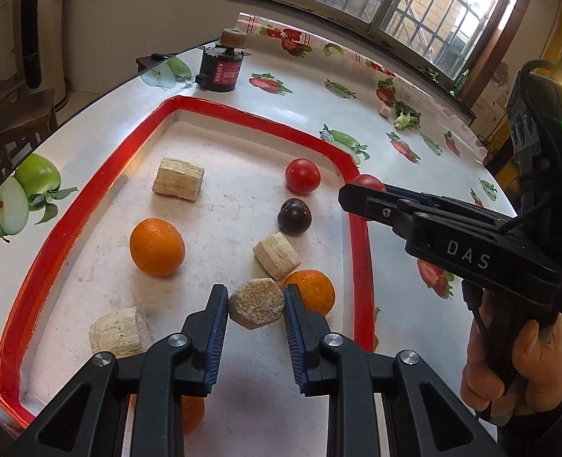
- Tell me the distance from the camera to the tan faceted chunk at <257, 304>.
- 4.5 inches
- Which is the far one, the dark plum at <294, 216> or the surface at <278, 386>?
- the dark plum at <294, 216>
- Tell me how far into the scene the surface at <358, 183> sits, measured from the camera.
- 6.5 inches
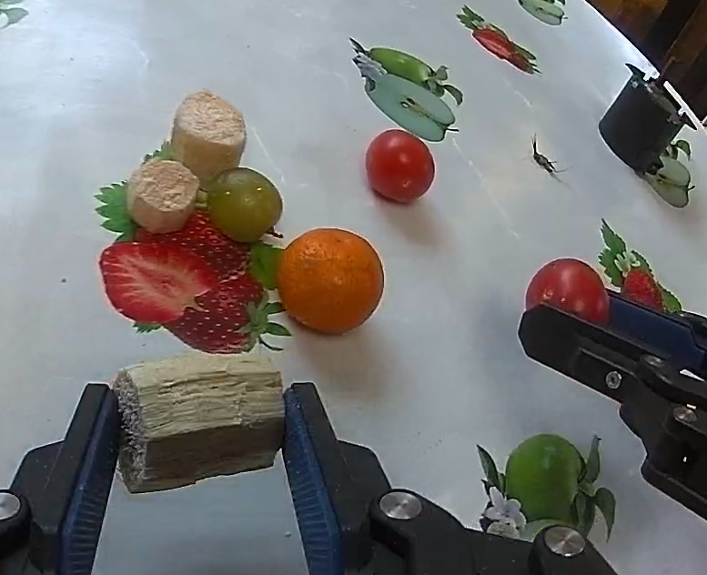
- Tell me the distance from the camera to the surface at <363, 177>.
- 10.1 inches
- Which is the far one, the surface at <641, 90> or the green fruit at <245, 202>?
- the surface at <641, 90>
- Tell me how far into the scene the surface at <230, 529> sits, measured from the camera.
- 5.8 inches
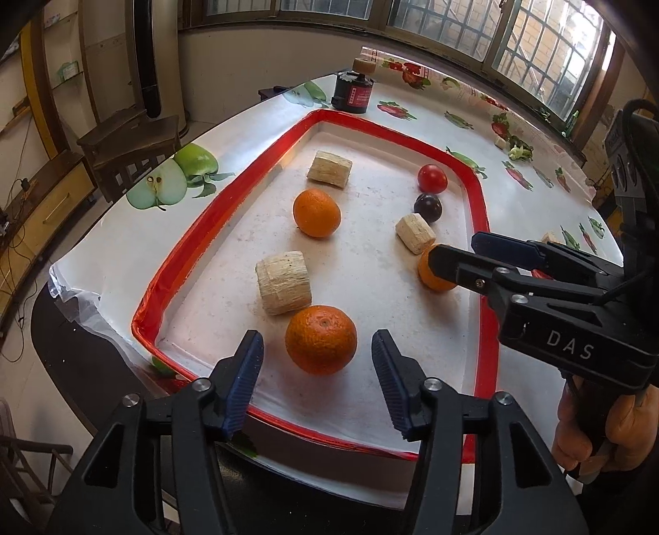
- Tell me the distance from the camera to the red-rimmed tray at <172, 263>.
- 5.1 inches
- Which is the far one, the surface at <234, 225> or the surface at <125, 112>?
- the surface at <125, 112>
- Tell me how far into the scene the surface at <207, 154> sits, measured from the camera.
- 8.3 inches
